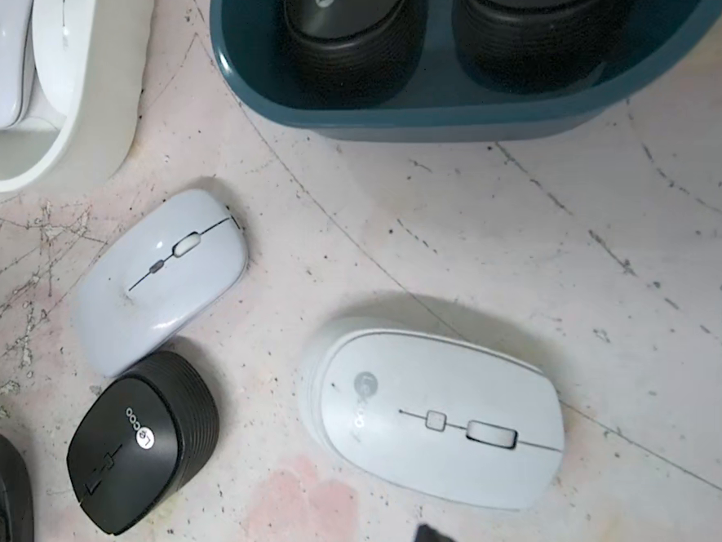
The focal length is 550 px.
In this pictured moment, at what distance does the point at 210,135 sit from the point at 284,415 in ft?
0.460

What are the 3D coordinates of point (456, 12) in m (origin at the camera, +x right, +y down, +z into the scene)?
(0.035, -0.098, 0.244)

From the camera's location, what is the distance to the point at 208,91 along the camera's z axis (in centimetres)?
28.7

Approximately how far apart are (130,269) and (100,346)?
4.3 cm

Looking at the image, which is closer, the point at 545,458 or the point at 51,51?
the point at 545,458

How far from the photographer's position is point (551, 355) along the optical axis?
24.8 centimetres

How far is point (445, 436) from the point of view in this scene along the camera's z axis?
22.4 centimetres

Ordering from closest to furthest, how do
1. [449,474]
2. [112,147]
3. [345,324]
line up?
1. [449,474]
2. [345,324]
3. [112,147]

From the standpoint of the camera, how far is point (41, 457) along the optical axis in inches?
11.51

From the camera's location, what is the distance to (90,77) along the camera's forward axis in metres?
0.231

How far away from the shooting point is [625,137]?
0.815 feet

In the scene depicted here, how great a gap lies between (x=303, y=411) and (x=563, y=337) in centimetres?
10.4

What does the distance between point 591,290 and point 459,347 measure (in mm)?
54

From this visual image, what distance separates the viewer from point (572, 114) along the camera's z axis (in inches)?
7.35

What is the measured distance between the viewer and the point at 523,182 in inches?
10.00

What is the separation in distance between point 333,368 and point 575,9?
0.490ft

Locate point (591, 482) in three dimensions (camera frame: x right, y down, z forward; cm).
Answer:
(7.9, 7.3, 24.2)

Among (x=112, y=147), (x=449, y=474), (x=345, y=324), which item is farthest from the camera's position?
(x=112, y=147)

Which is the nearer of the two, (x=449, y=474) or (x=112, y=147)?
(x=449, y=474)

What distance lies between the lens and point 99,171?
27.2 cm

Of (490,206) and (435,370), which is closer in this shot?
(435,370)

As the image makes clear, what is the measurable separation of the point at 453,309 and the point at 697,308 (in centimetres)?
7.8

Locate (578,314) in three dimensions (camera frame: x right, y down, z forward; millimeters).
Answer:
(78, 15, 247)
